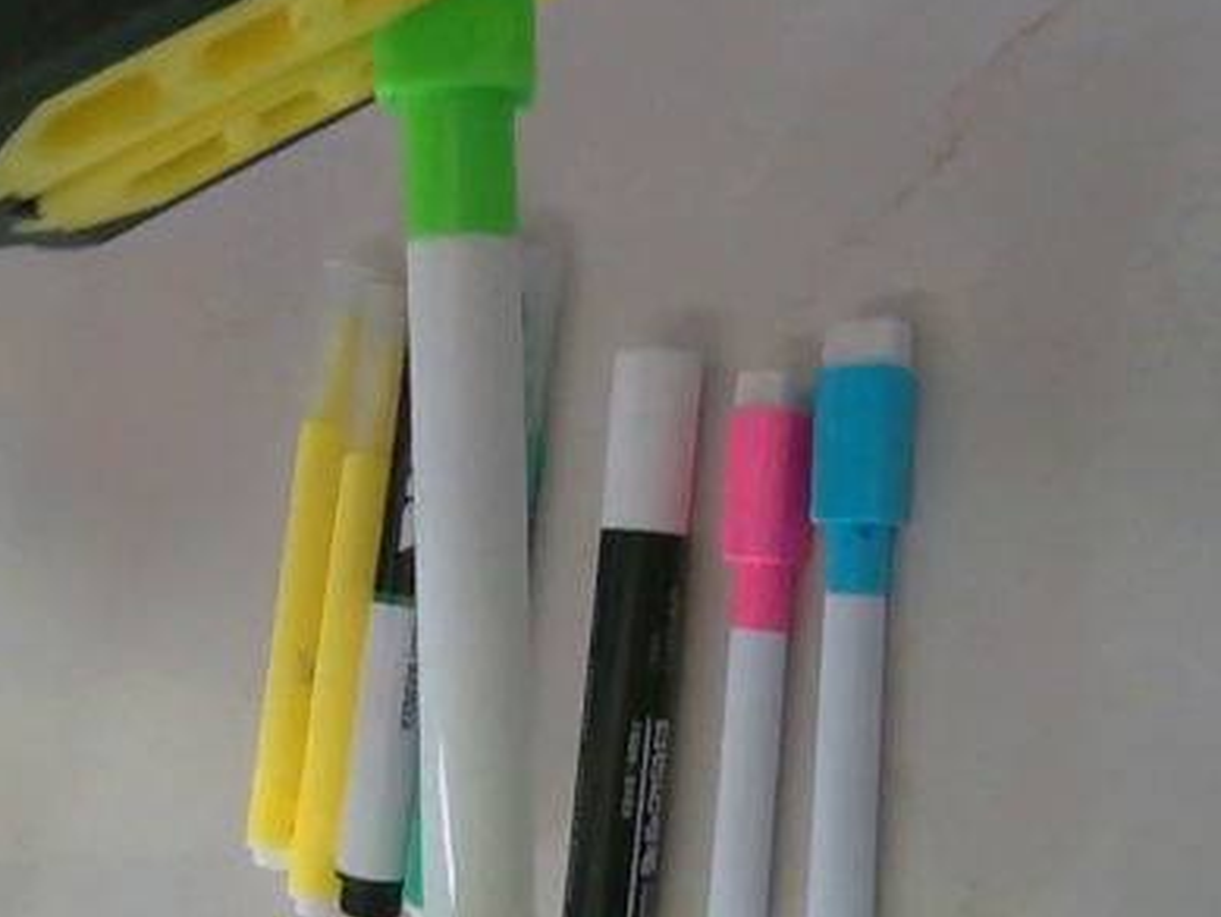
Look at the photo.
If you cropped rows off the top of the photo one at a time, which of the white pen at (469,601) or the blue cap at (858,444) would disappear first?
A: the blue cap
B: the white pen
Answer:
A
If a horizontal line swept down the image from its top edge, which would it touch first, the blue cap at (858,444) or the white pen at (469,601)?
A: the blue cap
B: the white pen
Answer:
A
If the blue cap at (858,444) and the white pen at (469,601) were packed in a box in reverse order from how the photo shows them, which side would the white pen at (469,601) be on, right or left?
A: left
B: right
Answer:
B
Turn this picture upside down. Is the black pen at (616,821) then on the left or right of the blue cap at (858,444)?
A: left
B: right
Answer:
B
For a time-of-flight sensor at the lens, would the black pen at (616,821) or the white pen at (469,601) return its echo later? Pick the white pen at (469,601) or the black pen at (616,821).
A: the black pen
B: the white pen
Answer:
A
